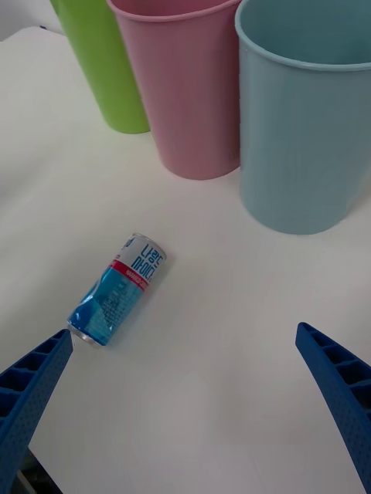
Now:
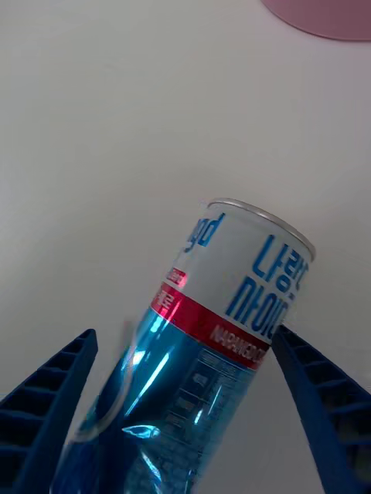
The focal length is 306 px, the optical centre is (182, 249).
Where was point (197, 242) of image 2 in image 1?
[125, 246]
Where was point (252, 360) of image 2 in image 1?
[139, 283]
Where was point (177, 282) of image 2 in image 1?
[117, 258]
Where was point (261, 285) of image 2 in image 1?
[143, 259]
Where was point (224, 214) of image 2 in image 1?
[135, 237]
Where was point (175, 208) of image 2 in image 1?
[126, 244]
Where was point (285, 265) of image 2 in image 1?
[152, 254]
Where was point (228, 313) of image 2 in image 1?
[131, 266]
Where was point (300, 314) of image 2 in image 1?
[170, 282]
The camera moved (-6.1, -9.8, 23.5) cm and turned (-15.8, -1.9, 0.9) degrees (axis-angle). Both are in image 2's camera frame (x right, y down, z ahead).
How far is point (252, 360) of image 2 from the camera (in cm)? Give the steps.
Same point in image 1: (139, 283)
Lens distortion: small
Without the rotation = (139, 283) rotated by (15.8, 1.9, -0.9) degrees = (149, 199)
Shift in y = 199 - 360 = -161 px
Pixels from centre = 199 - 249 = -50 px
Depth = (focal length × move down - pixels from centre × move ahead) / shift = (306 × (-9.8) - (-50) × 23.5) / (-161) = (-2998.8 - (-1175)) / (-161) = -1823.8 / (-161) = 11.3 cm
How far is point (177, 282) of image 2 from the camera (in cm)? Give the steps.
Same point in image 1: (117, 258)
Lens distortion: small
Without the rotation = (117, 258) rotated by (15.8, 1.9, -0.9) degrees = (125, 173)
Shift in y = 173 - 282 = -109 px
Pixels from centre = 173 - 249 = -76 px
Depth = (focal length × move down - pixels from centre × move ahead) / shift = (306 × (-9.8) - (-76) × 23.5) / (-109) = (-2998.8 - (-1786)) / (-109) = -1212.8 / (-109) = 11.1 cm
